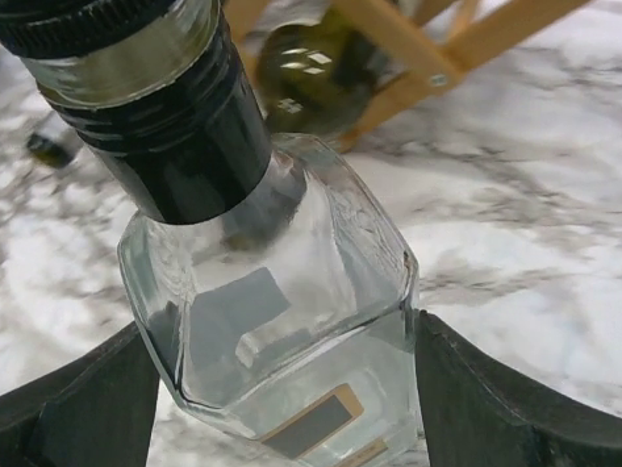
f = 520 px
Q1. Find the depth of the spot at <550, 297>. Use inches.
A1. 11.8 inches

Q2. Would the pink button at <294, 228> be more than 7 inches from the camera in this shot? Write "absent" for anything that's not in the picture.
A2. absent

